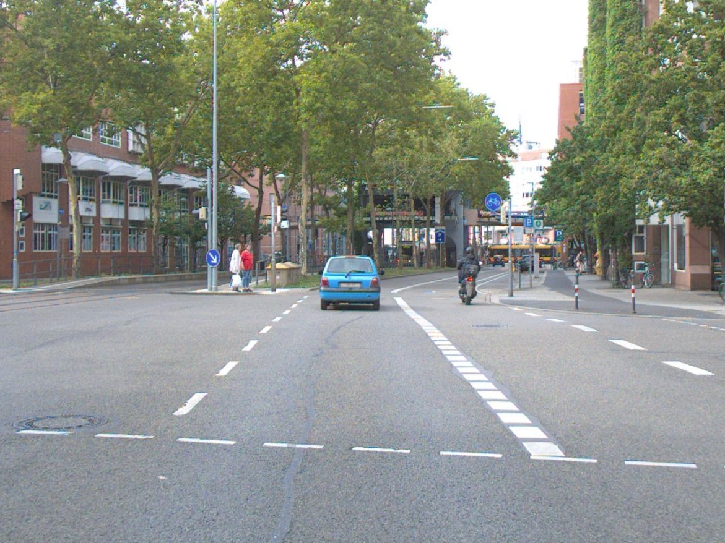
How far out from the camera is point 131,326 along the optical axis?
19126 millimetres

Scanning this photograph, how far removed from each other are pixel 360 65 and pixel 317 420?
116 ft

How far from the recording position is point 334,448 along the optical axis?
7.70 metres

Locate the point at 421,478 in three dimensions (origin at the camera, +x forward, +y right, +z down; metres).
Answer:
(6.78, 0.40, 1.33)

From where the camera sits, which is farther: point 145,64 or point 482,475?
point 145,64

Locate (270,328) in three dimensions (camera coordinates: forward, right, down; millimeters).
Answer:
(18754, -1709, 1013)

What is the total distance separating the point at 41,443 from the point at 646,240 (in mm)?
43153

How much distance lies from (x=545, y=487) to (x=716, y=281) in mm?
35639

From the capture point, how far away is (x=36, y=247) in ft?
242

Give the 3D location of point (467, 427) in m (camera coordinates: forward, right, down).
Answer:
(8.56, 0.90, 1.27)

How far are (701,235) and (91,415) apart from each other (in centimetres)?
3427

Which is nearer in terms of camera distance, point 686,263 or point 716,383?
point 716,383

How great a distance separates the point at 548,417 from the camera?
910cm

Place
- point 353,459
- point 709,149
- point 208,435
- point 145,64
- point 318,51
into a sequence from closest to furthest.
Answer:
point 353,459, point 208,435, point 709,149, point 318,51, point 145,64

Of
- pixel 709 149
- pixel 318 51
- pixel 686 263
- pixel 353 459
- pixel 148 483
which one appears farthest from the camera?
pixel 318 51

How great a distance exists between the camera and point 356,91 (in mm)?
44808

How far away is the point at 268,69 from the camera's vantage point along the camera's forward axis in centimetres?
4541

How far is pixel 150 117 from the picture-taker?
183 feet

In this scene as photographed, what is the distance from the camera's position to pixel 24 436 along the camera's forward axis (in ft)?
26.3

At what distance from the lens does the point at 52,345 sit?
1547cm

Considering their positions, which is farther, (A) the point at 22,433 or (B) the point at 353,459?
(A) the point at 22,433

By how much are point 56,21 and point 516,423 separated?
41120 millimetres

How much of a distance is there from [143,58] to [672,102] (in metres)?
25.3
